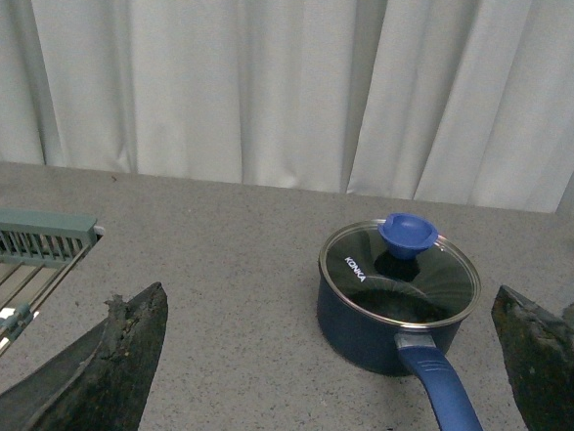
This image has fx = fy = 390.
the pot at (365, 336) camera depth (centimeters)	37.1
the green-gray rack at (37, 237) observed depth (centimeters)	60.9
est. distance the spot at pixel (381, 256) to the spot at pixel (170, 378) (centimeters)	25.2
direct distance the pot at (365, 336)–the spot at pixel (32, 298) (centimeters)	46.5
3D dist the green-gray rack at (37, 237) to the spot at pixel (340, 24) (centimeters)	56.4
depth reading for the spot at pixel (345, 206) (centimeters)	68.7
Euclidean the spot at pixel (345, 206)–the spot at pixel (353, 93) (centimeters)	19.0
